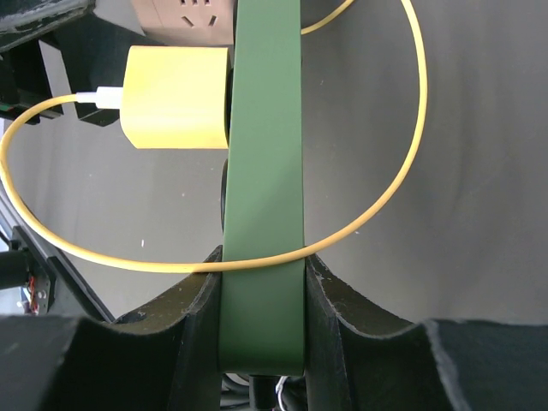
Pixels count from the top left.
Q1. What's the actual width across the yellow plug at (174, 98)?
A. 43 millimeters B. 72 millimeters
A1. A. 43 millimeters

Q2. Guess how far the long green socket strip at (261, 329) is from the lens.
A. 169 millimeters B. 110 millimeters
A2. B. 110 millimeters

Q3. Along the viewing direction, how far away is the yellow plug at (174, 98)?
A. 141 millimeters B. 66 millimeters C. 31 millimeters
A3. A. 141 millimeters

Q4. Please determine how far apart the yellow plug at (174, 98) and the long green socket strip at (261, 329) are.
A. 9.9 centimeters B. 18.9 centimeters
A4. A. 9.9 centimeters

